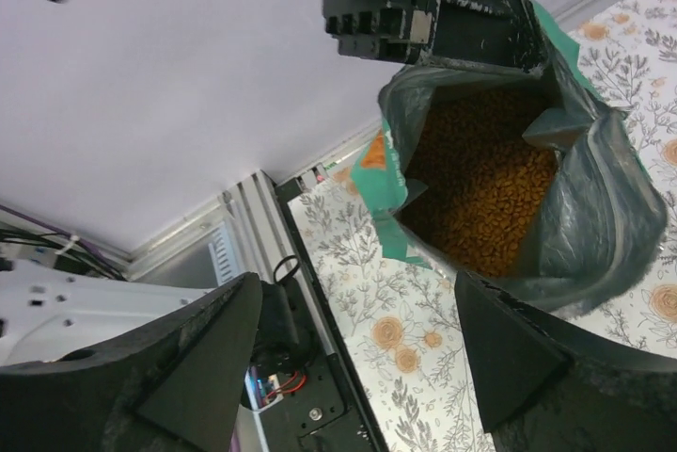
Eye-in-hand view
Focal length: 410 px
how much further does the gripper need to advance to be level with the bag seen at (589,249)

3 cm

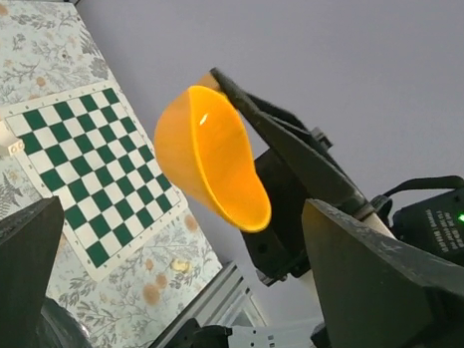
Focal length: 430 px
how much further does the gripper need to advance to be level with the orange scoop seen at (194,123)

6 cm

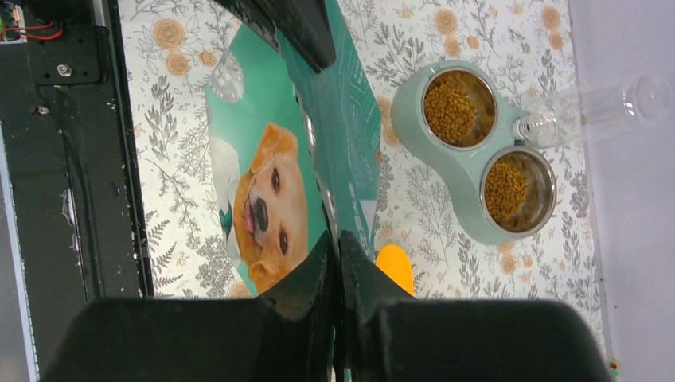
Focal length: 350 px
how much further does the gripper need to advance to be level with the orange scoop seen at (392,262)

15 cm

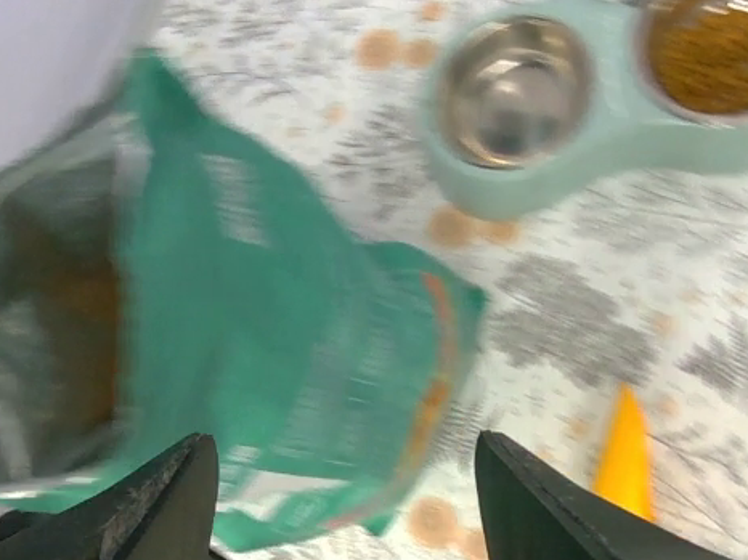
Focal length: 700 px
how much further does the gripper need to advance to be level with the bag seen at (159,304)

6 cm

